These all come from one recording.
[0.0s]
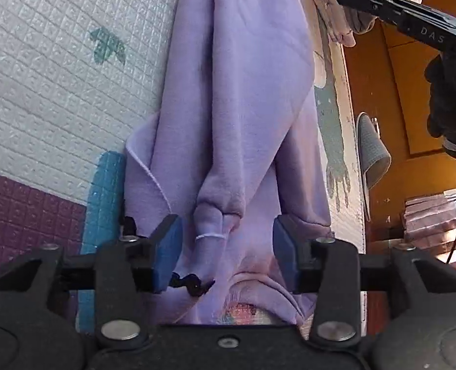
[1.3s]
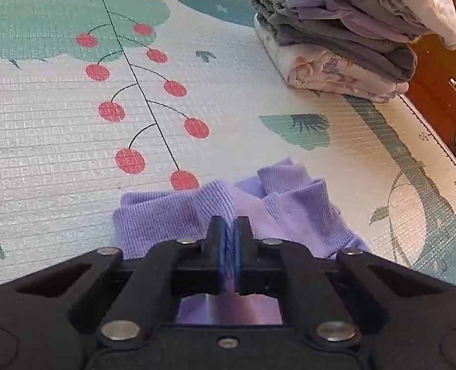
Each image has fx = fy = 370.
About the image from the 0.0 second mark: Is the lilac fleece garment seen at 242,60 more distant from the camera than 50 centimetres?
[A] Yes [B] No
B
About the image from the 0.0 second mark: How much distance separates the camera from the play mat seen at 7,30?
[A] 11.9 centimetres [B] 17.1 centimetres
A
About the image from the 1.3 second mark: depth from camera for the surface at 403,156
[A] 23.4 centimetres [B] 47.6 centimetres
B
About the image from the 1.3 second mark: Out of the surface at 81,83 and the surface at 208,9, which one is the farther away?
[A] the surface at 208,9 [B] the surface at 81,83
A
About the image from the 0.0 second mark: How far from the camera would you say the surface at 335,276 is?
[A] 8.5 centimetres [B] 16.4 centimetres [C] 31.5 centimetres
A
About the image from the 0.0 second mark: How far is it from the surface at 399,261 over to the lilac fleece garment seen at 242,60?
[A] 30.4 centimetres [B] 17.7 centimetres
B
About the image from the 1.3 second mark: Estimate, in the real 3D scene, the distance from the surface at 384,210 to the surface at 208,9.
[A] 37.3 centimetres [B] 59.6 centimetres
A
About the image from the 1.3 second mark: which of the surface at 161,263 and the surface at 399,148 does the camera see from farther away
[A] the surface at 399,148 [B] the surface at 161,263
A
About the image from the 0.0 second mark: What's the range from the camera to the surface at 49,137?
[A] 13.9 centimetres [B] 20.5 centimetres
A
